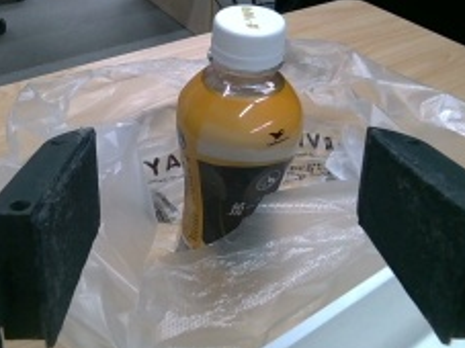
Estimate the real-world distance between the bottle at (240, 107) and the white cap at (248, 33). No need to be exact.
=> 0.03 metres.
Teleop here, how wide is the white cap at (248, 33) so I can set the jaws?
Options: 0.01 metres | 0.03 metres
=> 0.03 metres
